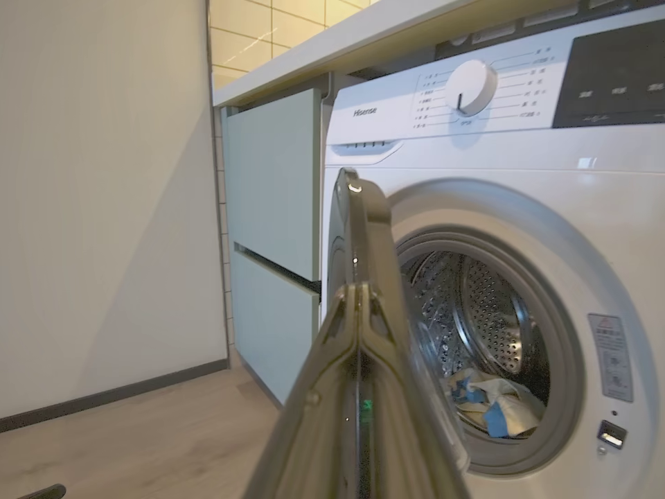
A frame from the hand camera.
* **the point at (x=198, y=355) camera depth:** 124.8cm.
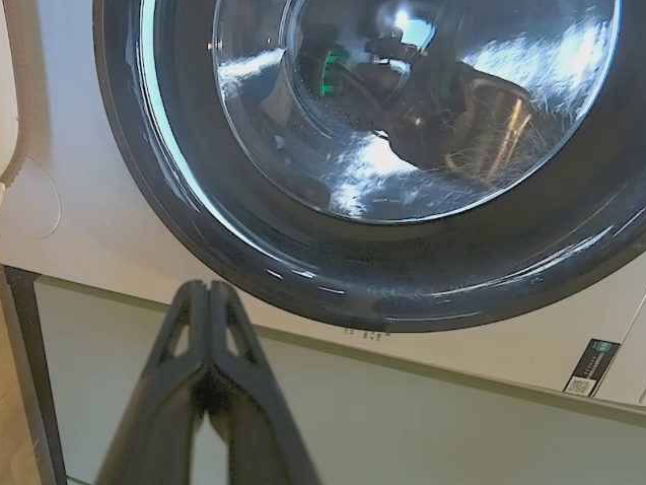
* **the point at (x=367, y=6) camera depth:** 43.2cm.
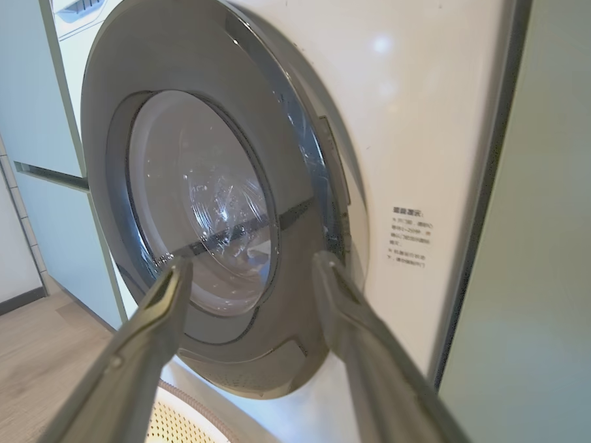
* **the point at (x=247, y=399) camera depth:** 48.3cm.
